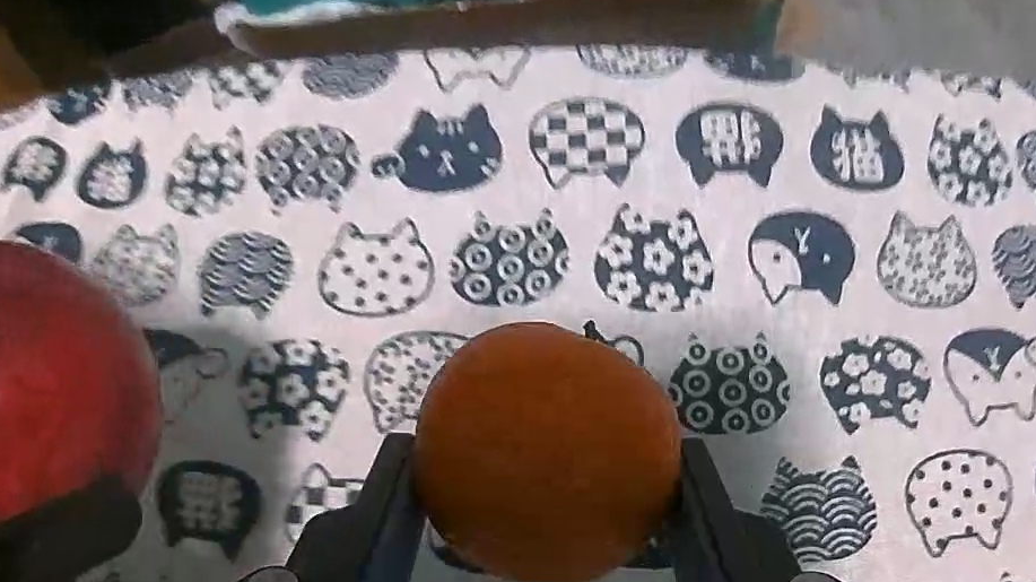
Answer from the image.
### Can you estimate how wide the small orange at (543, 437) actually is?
0.041 meters

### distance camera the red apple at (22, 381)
0.110 meters

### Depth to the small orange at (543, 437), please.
0.096 meters

